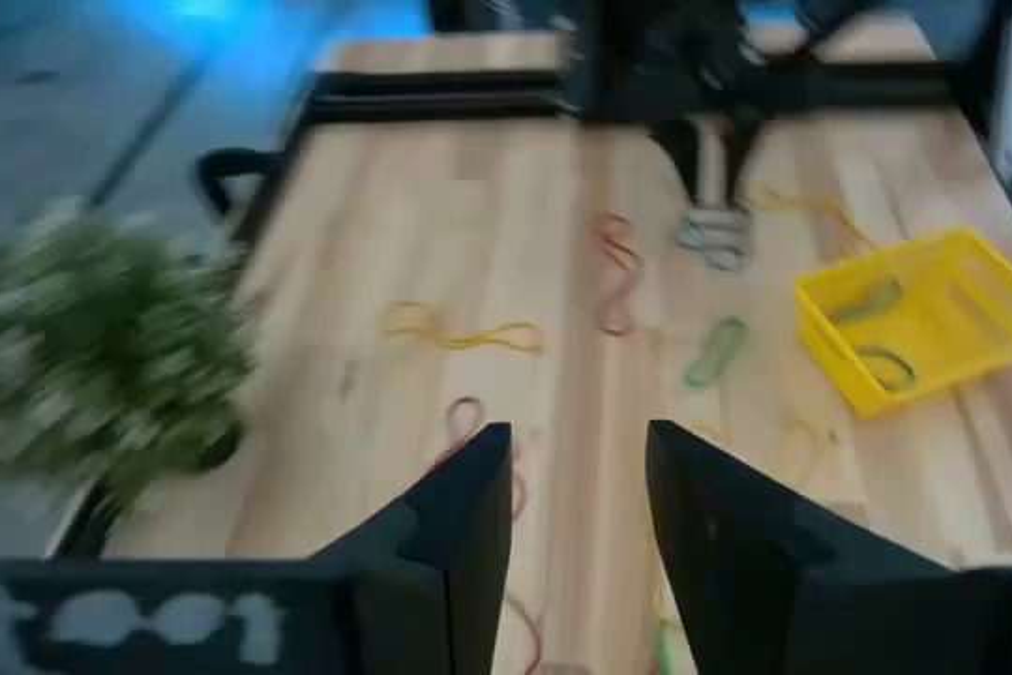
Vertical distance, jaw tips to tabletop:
31.2 cm
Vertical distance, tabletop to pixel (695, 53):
15.2 cm
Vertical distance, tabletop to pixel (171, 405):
13.3 cm
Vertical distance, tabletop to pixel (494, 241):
0.0 cm
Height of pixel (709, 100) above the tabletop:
12.3 cm
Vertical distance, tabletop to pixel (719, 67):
14.5 cm
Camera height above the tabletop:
41.3 cm
